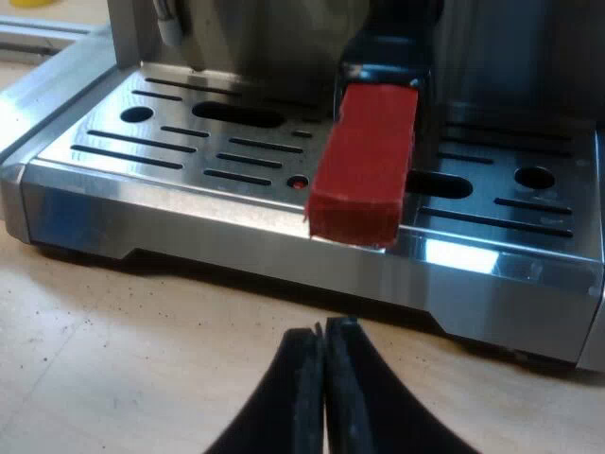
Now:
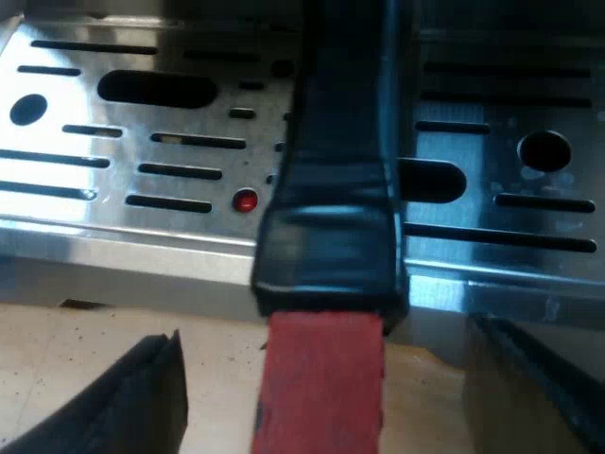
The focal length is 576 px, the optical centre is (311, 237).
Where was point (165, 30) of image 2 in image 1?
[249, 84]
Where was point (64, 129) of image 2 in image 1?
[163, 128]
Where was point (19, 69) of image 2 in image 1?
[133, 92]
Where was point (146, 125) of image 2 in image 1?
[227, 133]
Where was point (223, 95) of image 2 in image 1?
[288, 123]
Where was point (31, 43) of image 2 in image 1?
[145, 79]
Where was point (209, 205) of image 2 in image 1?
[269, 181]
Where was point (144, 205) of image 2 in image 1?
[218, 177]
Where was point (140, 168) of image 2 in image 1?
[218, 156]
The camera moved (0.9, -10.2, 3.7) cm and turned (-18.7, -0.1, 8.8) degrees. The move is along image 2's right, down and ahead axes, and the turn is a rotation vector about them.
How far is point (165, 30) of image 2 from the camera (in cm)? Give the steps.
In image 1: (249, 84)
Lens distortion: small
Without the rotation = (249, 84) rotated by (18.7, 0.1, -8.8) degrees = (198, -130)
Disparity in y = -130 - 30 = -160 px
Pixels from centre = -130 - 237 = -367 px
Depth = (focal length * move down - pixels from centre * move ahead) / disparity = (576 * (-10.2) - (-367) * 3.7) / (-160) = (-5875.2 - (-1357.9)) / (-160) = -4517.3 / (-160) = 28.2 cm
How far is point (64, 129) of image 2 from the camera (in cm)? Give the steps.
In image 1: (163, 128)
Lens distortion: small
Without the rotation = (163, 128) rotated by (18.7, 0.1, -8.8) degrees = (114, -58)
Disparity in y = -58 - 129 = -187 px
Pixels from centre = -58 - 237 = -295 px
Depth = (focal length * move down - pixels from centre * move ahead) / disparity = (576 * (-10.2) - (-295) * 3.7) / (-187) = (-5875.2 - (-1091.5)) / (-187) = -4783.7 / (-187) = 25.6 cm
